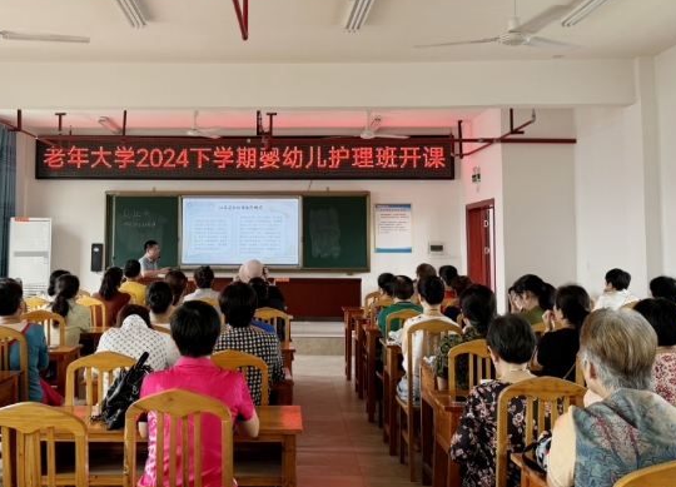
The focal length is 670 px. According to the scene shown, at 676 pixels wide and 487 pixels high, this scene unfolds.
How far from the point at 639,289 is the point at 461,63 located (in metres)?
2.94

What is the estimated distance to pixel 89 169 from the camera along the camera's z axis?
10.4 m

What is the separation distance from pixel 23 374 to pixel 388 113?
7.19 metres

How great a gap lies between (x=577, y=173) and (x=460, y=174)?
249 centimetres

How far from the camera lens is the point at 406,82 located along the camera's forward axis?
23.0 ft

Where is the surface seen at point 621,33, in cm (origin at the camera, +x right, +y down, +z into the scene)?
(250, -188, 622)

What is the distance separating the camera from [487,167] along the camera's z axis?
9758mm

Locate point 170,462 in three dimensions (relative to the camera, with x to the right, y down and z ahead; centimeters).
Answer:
(-50, 66, 200)

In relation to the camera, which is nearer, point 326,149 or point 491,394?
point 491,394

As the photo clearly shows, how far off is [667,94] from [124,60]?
5.42 metres

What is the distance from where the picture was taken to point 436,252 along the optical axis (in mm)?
11157

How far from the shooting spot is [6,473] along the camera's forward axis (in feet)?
6.95

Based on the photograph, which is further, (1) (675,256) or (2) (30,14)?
(1) (675,256)

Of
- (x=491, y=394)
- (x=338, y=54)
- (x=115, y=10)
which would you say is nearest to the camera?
(x=491, y=394)

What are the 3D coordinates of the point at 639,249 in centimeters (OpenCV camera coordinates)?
(305, 5, 725)

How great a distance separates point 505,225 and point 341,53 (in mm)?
3552

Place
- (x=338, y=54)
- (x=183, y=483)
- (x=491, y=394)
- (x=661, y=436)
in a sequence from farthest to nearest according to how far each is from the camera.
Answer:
(x=338, y=54) → (x=491, y=394) → (x=183, y=483) → (x=661, y=436)

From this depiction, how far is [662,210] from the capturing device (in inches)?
278

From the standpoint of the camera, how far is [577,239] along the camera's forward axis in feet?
29.5

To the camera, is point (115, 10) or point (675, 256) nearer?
point (115, 10)

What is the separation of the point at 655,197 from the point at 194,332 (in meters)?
6.08

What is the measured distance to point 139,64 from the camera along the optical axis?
6.76 m

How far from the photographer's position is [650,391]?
1699mm
